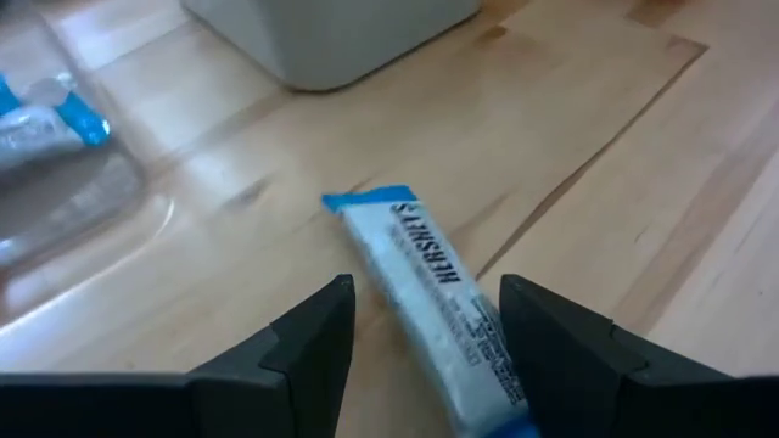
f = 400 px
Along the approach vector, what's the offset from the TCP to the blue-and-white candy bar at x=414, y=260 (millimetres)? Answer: roughly 6 millimetres
